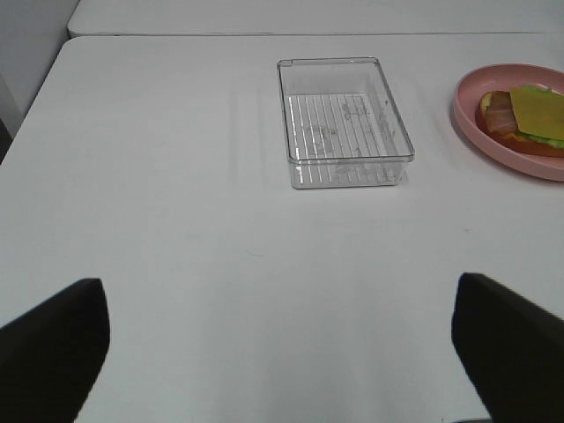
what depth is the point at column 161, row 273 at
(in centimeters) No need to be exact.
41 cm
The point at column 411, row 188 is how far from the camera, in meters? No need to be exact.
0.49 m
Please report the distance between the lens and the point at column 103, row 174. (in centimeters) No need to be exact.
49 cm
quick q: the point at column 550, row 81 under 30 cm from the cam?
no
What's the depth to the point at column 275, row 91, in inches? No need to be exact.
24 in
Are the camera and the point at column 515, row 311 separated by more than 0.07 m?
yes
